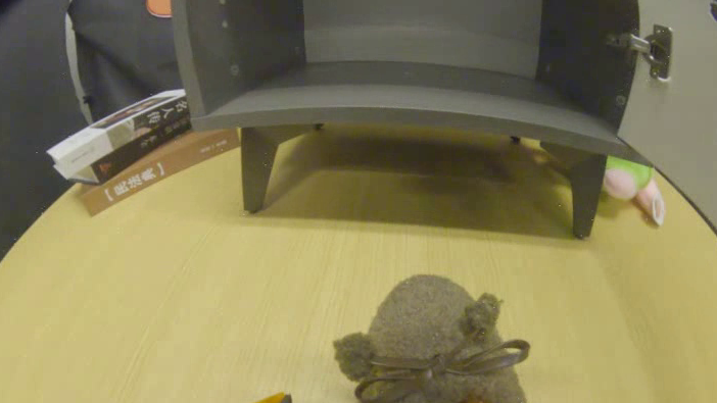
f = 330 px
The Euclidean distance from the spot at (150, 335) to the pink-and-green plush toy at (634, 184) measures 54 cm.
The Euclidean distance from the grey shoe cabinet at (404, 33) to the wooden desk at (129, 329) measures 53 cm.
The Euclidean distance from the fuzzy grey-brown slipper at (420, 380) to the spot at (331, 193) measures 28 cm.
The Euclidean distance from the spot at (144, 98) to the spot at (360, 294) measures 83 cm.
The Euclidean distance from the spot at (469, 46) to the spot at (281, 263) measures 44 cm.
Compared with the wooden desk at (129, 329), the grey shoe cabinet at (404, 33) is farther from the lens by 24 cm.
